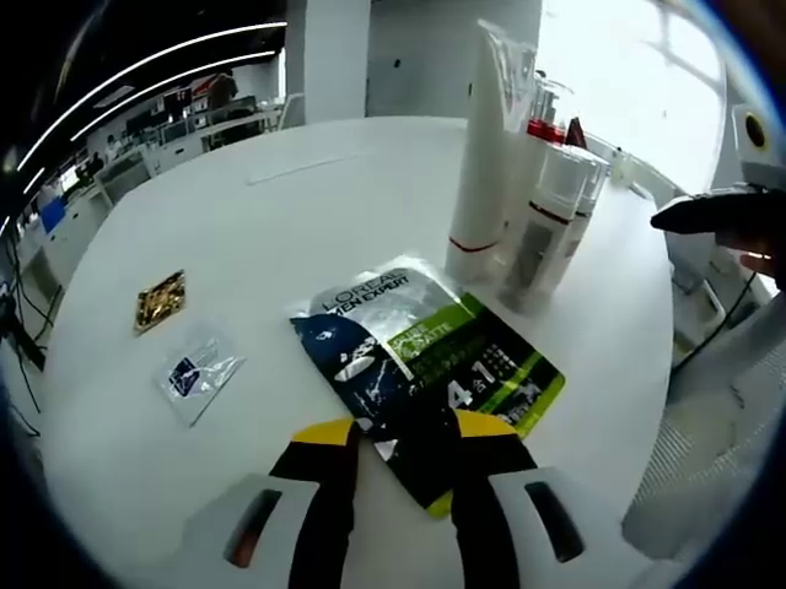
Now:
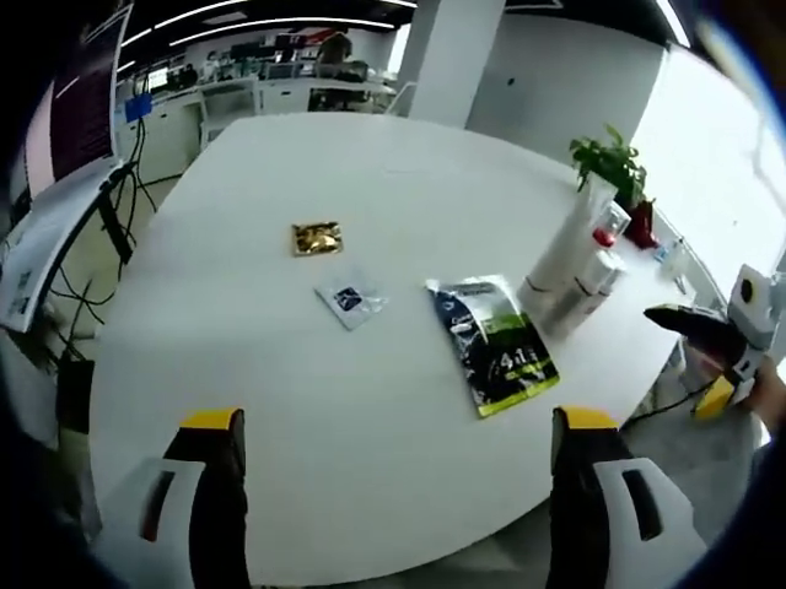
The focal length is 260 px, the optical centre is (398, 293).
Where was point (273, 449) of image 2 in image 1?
out of view
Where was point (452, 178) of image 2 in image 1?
[334, 162]
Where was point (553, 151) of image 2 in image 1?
[459, 113]
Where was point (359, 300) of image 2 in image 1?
[197, 374]
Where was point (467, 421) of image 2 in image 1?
[411, 533]
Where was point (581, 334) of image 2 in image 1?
[567, 288]
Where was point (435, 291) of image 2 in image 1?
[303, 318]
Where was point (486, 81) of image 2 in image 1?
[374, 71]
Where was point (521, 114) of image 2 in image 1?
[416, 90]
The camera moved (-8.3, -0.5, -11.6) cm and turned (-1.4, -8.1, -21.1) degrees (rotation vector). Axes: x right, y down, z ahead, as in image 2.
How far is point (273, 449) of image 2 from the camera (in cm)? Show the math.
Match in image 1: out of view, so can't triangulate
Depth ≈ 15.5 cm
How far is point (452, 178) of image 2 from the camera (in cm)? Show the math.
Match in image 1: (334, 162)
Lens distortion: too large to triangulate
Depth ≈ 53.0 cm
